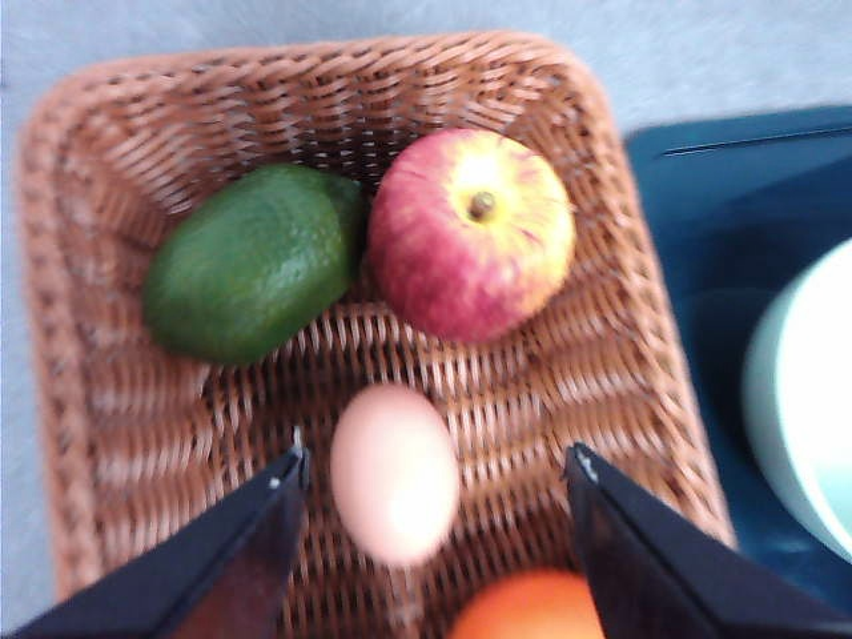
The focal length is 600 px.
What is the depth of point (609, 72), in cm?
29.8
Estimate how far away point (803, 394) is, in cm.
27.7
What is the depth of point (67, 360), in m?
0.175
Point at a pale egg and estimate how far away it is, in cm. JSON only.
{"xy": [393, 471], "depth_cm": 20.0}
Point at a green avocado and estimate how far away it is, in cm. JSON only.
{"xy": [250, 261], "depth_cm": 18.8}
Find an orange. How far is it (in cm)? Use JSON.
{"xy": [525, 606], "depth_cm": 19.2}
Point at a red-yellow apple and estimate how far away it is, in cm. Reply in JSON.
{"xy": [469, 233], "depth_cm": 18.5}
